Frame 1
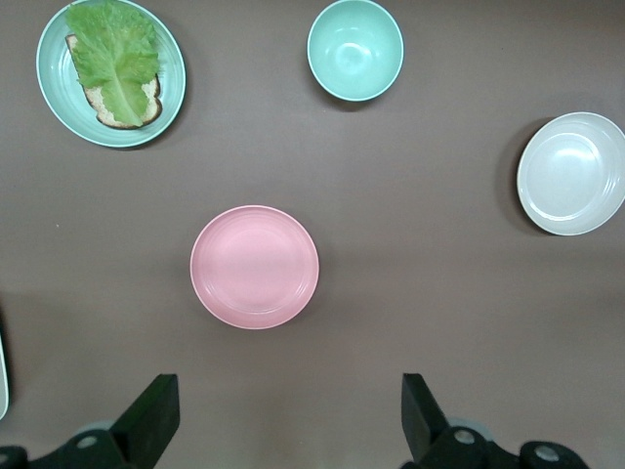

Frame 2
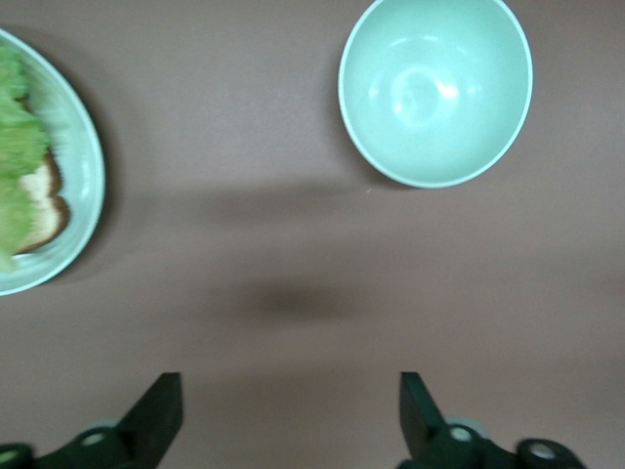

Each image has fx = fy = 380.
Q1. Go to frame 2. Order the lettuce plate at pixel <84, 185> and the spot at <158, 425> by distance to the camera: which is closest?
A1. spot at <158, 425>

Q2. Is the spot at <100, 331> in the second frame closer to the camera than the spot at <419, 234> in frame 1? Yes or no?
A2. Yes

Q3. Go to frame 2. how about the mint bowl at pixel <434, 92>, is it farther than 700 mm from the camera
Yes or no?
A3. No

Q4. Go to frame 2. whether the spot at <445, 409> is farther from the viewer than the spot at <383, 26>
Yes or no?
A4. Yes

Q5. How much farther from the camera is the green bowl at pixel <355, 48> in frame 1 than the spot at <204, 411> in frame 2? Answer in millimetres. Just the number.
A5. 205

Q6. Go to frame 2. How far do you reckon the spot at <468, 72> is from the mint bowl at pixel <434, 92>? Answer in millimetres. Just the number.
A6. 27

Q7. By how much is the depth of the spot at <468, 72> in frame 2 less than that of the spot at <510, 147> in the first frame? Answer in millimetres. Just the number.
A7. 326

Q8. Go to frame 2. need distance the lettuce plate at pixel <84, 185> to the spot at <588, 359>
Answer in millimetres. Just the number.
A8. 482

